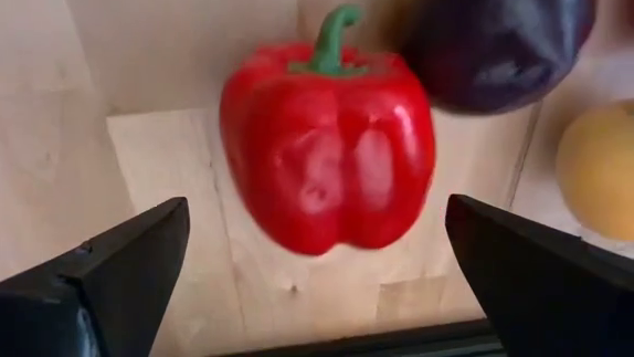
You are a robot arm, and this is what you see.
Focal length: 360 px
left/right + up/down from the tool axis to the red pepper
Right by 0.1 in; up by 0.8 in
Shift needed to aim at the purple onion, excluding any forward motion?
Right by 2.6 in; up by 2.2 in
How far should the end effector advance along its axis to be level with the purple onion?
Approx. 1.3 in
